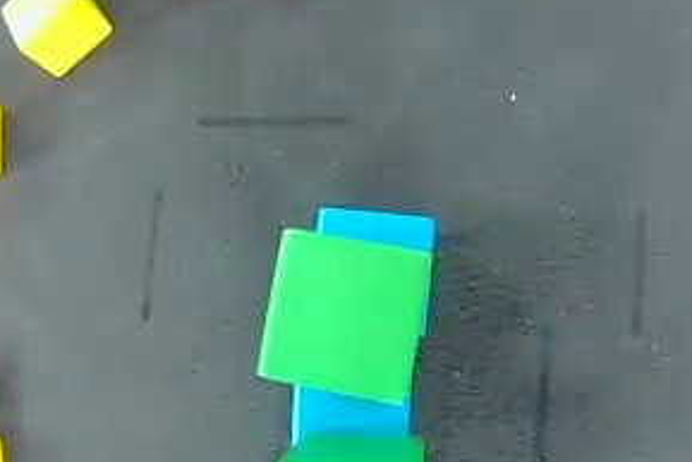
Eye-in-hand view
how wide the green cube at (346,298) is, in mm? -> Somewhere near 29 millimetres.
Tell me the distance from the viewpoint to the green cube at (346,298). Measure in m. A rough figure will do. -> The depth is 0.10 metres.
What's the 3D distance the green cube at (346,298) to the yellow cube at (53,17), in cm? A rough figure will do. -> Approximately 15 centimetres.
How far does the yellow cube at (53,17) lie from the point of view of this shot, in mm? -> Around 135 millimetres.
